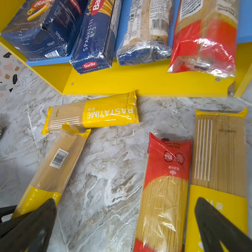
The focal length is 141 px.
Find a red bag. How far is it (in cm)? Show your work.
Pixel: (165, 196)
Edge pixels: (142, 192), (187, 198)
Size in pixels = sqrt((187 - 142)^2 + (198 - 192)^2) = 45 px
Physical size ≈ 7.9 cm
Depth = focal length * physical size / size in pixels = 141 * 7.9 / 45 = 24.8 cm
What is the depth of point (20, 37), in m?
0.284
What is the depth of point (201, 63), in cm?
17.8
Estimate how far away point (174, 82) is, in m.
0.350
